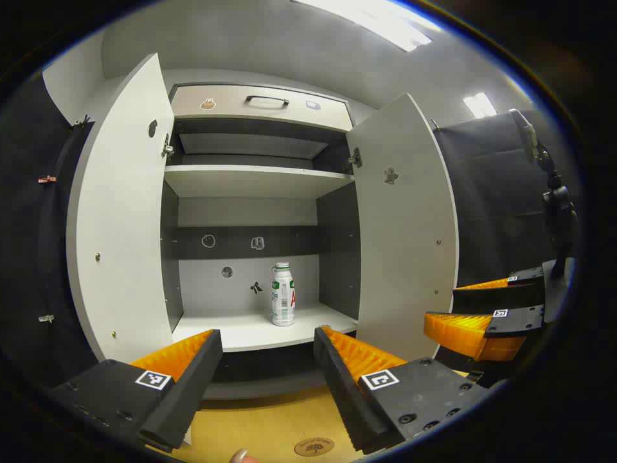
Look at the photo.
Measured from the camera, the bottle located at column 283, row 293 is 0.53 metres away.
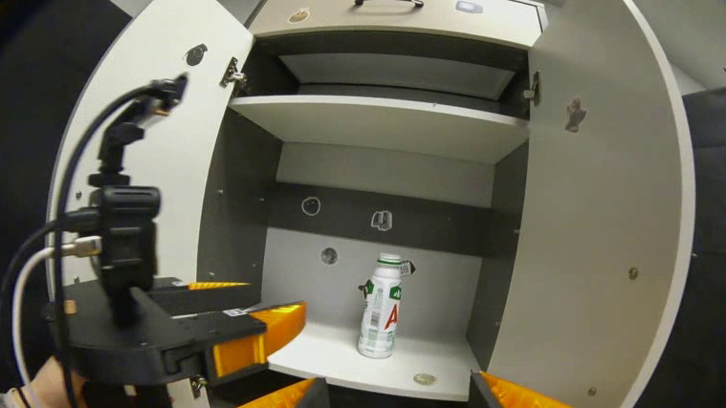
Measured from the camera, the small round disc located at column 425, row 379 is 0.36 metres away.
